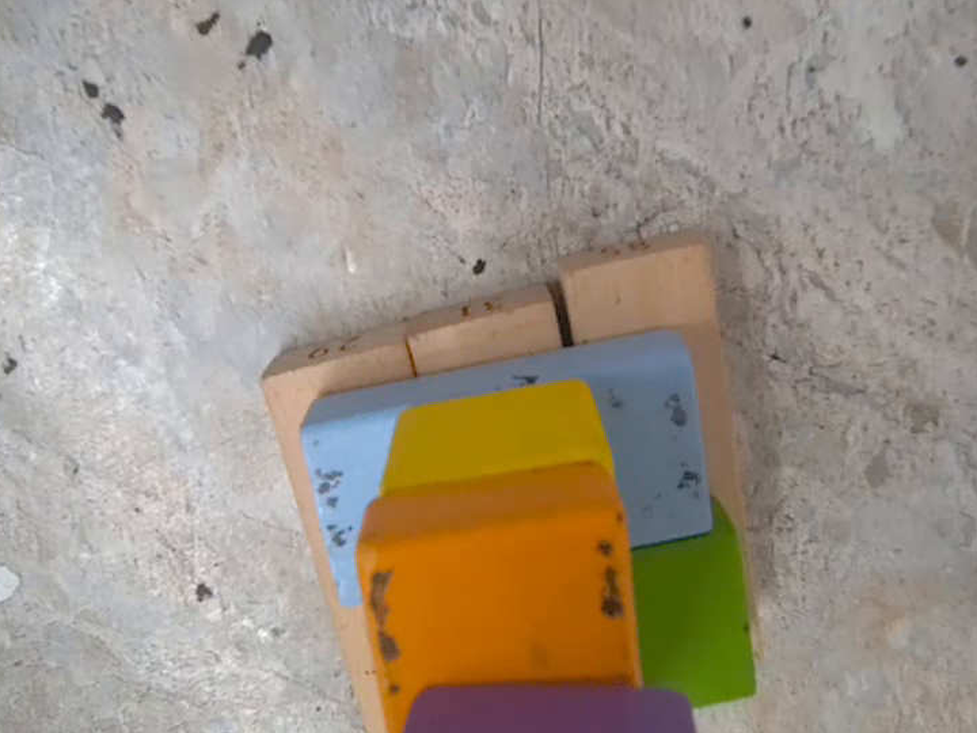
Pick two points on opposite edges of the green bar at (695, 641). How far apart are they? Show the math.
Real span ~ 2.8 cm
Edges: (687, 538), (701, 707)
Span in pixels = sqrt((701 - 687)**2 + (707 - 538)**2) = 170 px
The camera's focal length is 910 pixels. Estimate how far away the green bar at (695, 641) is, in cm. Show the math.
Distance from the camera = focal length * real span / span in pixels = 910 * 2.8 / 170 = 15.0 cm
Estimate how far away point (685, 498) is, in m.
0.144
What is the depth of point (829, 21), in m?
0.158
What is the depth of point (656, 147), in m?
0.160
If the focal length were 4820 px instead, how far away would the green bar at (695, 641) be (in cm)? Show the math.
Distance from the camera = focal length * real span / span in pixels = 4820 * 2.8 / 170 = 79.4 cm
